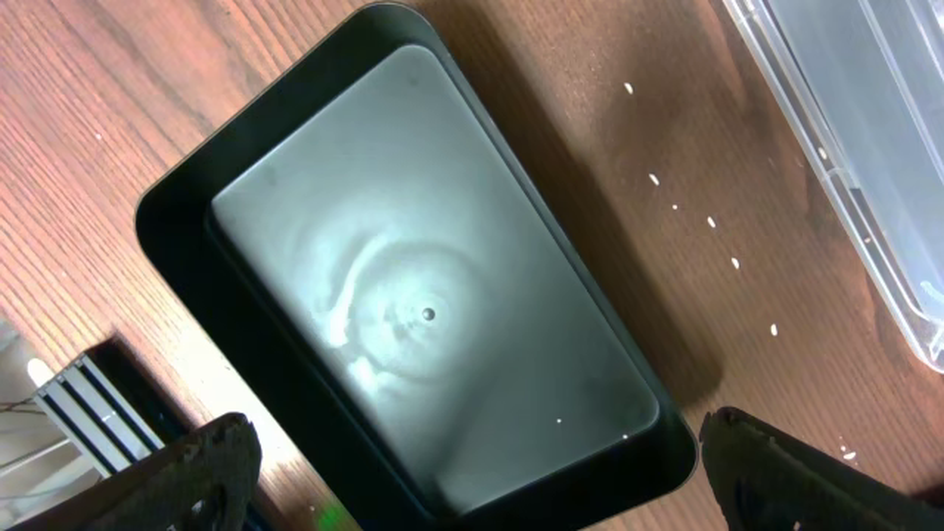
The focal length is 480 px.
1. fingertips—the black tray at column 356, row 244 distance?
0.193 m
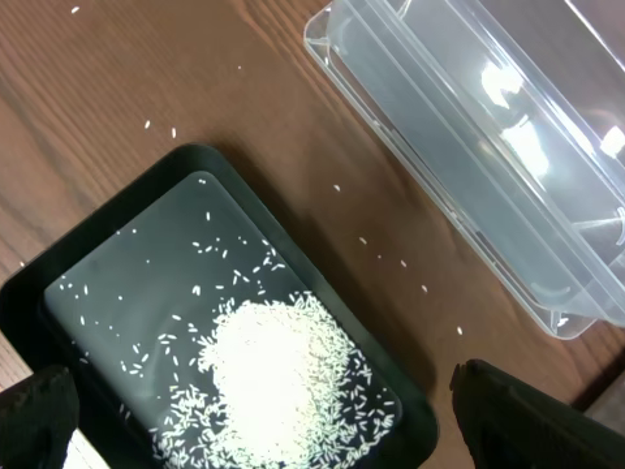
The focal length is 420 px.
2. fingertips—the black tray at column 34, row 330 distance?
0.268 m
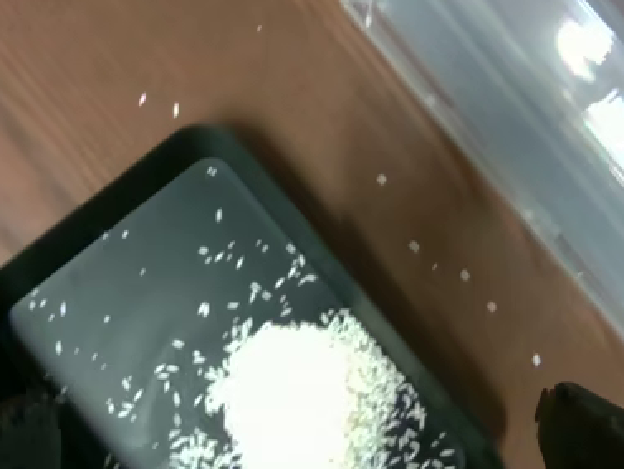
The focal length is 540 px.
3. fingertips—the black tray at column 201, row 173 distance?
0.251 m
